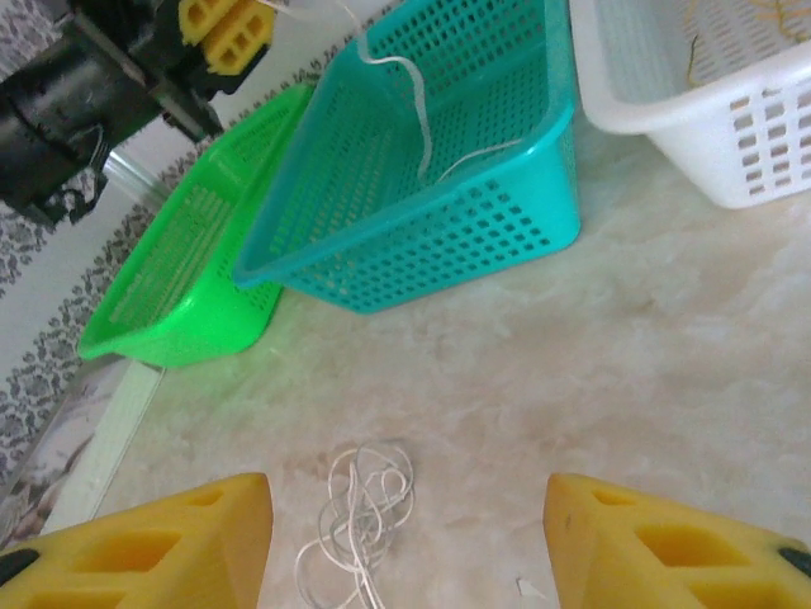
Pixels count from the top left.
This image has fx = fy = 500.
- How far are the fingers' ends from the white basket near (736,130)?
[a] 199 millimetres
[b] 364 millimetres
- a
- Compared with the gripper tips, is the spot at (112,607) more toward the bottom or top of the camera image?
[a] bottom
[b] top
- a
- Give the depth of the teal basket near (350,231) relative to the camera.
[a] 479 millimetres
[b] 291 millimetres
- b
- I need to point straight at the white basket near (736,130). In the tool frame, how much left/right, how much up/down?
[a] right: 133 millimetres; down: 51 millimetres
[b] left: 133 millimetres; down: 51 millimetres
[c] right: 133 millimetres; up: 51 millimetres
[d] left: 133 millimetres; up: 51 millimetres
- c
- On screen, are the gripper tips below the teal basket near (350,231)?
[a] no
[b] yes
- b
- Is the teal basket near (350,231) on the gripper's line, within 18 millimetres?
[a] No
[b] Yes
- a
